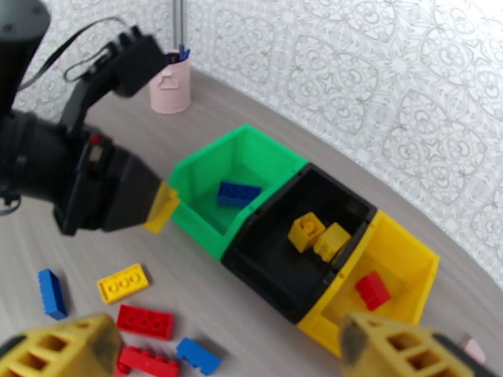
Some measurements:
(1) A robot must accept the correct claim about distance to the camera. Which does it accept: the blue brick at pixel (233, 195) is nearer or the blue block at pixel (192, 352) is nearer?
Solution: The blue block is nearer
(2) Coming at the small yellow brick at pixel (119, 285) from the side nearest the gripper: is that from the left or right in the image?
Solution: Right
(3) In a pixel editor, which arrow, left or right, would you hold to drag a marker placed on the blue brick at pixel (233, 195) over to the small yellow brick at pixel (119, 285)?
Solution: Left
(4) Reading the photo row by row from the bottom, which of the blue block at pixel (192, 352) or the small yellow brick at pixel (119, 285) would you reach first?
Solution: The blue block
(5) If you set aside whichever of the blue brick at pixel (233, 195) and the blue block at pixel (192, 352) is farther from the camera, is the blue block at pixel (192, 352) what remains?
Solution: Yes
